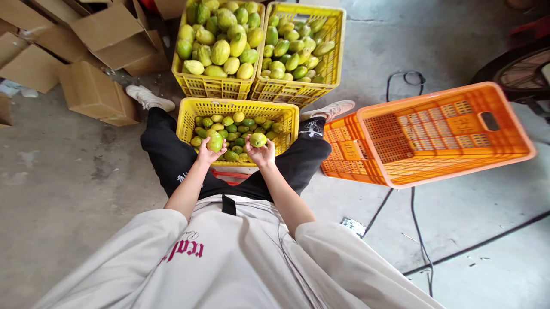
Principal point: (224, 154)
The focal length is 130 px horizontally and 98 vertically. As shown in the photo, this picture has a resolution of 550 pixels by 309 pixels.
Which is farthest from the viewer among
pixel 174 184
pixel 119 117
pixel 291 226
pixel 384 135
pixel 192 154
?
pixel 384 135

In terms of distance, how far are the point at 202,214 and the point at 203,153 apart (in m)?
0.238

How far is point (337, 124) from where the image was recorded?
613mm

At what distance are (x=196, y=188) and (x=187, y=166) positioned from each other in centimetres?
10.3

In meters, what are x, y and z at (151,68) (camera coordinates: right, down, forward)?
(-0.423, -0.658, 0.772)

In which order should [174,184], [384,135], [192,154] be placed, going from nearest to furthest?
[174,184]
[192,154]
[384,135]

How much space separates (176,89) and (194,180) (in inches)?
31.02

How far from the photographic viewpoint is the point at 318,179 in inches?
30.72

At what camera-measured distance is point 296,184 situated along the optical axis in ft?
1.320

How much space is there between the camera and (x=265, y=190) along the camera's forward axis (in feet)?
1.247

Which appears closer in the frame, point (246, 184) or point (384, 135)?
point (246, 184)

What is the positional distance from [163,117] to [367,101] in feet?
3.998

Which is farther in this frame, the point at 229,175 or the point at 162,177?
the point at 229,175

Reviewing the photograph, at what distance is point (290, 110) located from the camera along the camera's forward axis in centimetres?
56.9

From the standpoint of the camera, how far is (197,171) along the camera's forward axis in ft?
1.335

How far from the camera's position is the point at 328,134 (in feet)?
2.132

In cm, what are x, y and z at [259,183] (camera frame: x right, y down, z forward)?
(10.6, 11.7, 41.0)

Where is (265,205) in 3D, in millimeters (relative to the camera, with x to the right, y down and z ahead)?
(104, 172, 344)

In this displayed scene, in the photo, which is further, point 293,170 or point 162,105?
point 162,105

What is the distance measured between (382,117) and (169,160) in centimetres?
126.5

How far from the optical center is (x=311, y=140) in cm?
49.8

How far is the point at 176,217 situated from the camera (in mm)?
283

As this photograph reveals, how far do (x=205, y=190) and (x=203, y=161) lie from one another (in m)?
0.119
